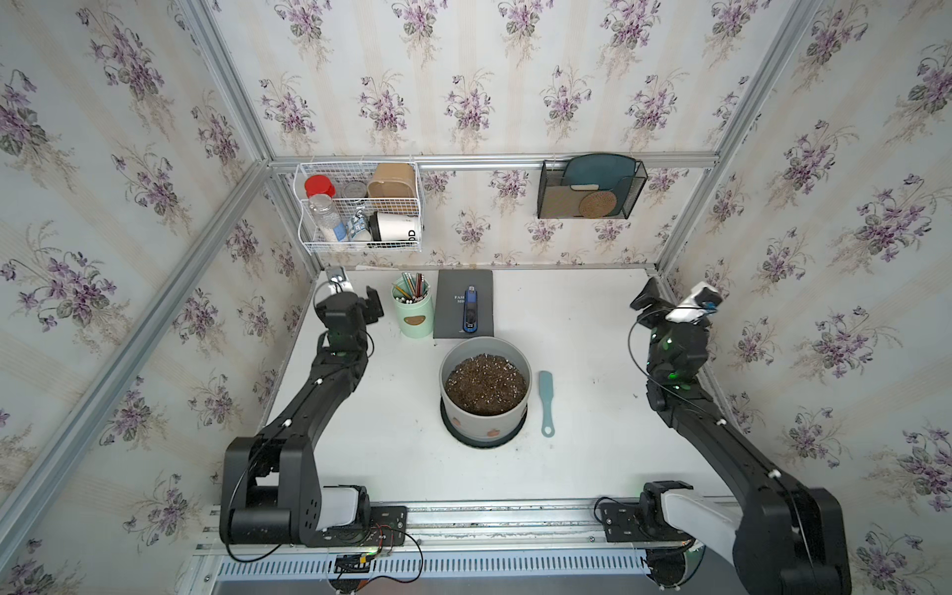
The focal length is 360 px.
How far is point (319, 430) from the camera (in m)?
0.499
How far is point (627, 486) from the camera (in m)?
0.816
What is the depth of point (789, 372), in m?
0.806
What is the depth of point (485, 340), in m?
0.843
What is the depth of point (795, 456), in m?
0.784
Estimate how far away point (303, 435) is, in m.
0.446
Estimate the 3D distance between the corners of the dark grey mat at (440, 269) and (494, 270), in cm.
17.6
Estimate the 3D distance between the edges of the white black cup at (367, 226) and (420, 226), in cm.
13.3
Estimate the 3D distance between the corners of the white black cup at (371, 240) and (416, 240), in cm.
11.6
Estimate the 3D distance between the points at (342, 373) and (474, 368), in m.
0.359
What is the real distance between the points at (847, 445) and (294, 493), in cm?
95.4
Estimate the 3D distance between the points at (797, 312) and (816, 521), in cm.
53.6
